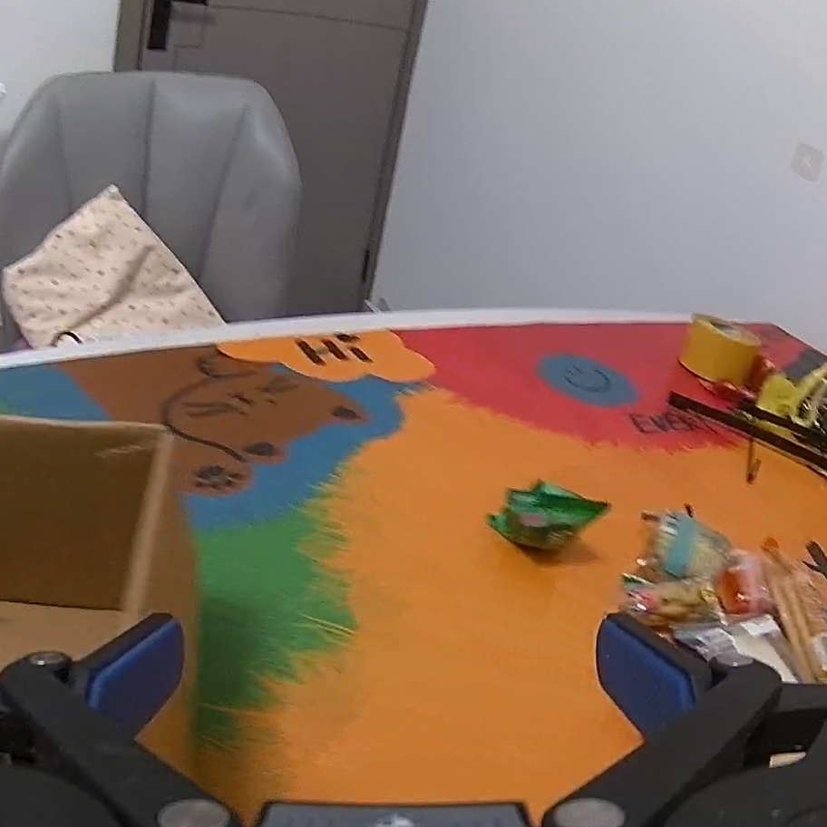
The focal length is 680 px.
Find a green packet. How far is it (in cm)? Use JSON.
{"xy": [542, 514], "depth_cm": 34.7}
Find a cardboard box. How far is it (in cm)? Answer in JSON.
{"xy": [59, 531], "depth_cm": 24.8}
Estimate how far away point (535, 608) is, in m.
0.34
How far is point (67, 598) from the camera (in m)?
0.27
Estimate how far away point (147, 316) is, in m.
0.93
